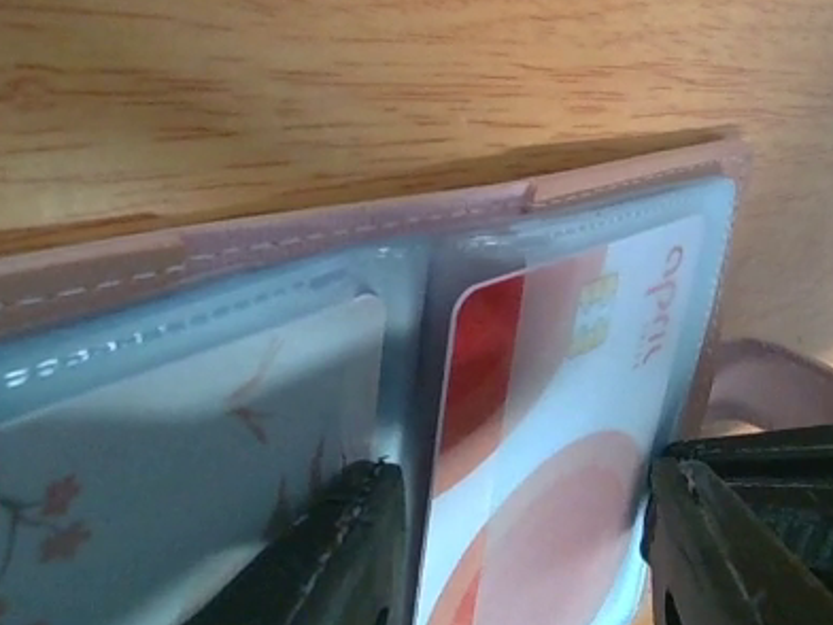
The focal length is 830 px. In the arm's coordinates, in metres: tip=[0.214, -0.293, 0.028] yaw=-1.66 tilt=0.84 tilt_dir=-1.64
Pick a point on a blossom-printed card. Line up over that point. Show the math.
Blossom-printed card: pixel (83, 498)
Going straight down, the gripper lands at: (468, 466)
Error right in the picture ~ -0.040 m
Error up in the picture ~ 0.021 m (as if seen from straight overhead; perspective puts the point's pixel below the landing spot)
Picture right, in the arm's axes = (cos(yaw), sin(yaw)) = (cos(-1.66), sin(-1.66)) = (-0.089, -0.996)
Picture up, in the arm's axes = (-sin(yaw), cos(yaw)) = (0.996, -0.089)
Move = error right * picture right + error up * picture up = -0.040 * (-0.089, -0.996) + 0.021 * (0.996, -0.089) = (0.024, 0.038) m
New position = tip + move = (0.214, -0.293) + (0.024, 0.038) = (0.238, -0.255) m
Length of the move = sqrt(0.024**2 + 0.038**2) = 0.045 m
Already lined up (within 0.02 m)? 0.045 >= 0.02, so no
